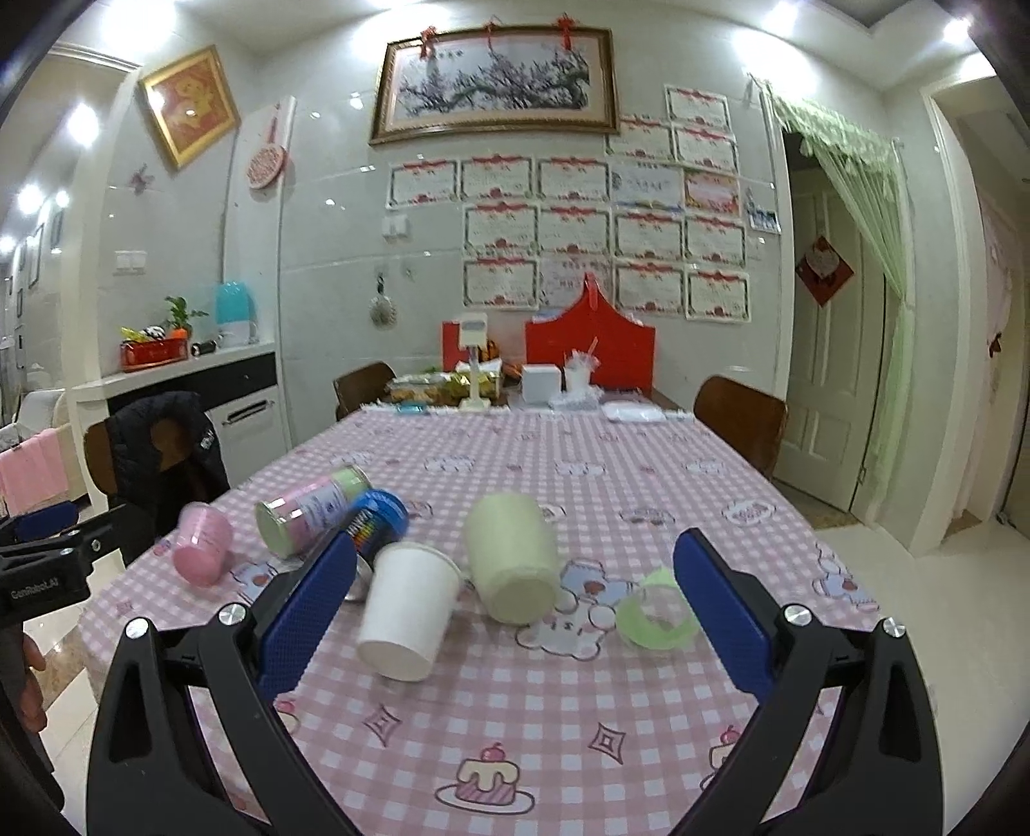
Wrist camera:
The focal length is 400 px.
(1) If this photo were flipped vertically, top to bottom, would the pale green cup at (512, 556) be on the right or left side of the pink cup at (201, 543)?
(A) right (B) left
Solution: A
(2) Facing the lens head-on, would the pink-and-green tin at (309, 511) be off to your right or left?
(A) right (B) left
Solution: A
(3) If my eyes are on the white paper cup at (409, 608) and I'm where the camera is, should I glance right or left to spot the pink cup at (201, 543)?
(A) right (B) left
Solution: B
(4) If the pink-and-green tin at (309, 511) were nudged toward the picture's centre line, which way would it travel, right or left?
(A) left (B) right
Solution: B
